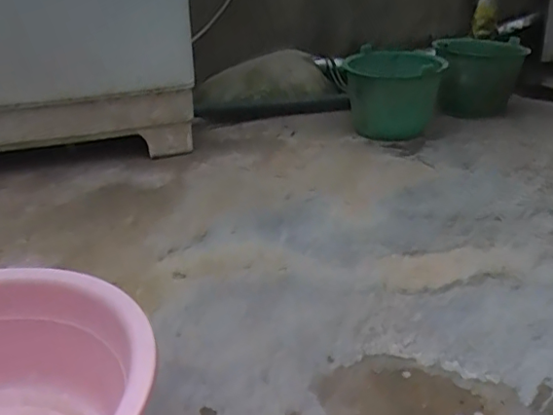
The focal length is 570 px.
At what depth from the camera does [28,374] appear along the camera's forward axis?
761 millimetres

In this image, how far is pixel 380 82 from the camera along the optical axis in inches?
62.27

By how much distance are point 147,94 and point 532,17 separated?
1.587 metres

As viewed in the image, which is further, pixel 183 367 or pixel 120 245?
pixel 120 245

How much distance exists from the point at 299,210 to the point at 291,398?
563 millimetres

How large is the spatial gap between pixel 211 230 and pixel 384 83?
72.0 centimetres

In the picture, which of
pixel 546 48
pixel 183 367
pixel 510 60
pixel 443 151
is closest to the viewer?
pixel 183 367

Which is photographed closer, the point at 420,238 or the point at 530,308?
the point at 530,308

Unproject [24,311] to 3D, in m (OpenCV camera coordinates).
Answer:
(-0.328, 0.135, 0.739)

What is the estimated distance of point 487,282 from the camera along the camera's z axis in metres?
0.978

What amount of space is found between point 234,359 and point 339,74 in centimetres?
147.0

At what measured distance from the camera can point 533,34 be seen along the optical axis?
7.226ft

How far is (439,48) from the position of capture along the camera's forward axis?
5.786ft

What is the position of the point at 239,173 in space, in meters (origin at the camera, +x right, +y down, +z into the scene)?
(-0.092, -0.085, 1.429)

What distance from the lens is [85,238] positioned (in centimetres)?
117.1

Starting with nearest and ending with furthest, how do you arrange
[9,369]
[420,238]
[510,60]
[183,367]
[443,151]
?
1. [9,369]
2. [183,367]
3. [420,238]
4. [443,151]
5. [510,60]

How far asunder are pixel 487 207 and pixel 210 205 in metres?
0.600

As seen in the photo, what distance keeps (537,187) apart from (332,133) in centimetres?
61.6

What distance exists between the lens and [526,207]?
1.200 meters

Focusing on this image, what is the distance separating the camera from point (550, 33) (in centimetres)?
222.3

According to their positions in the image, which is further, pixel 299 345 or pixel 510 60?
pixel 510 60

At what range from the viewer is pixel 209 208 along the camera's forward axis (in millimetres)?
1249

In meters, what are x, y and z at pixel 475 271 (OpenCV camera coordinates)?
(0.356, 0.114, 1.012)
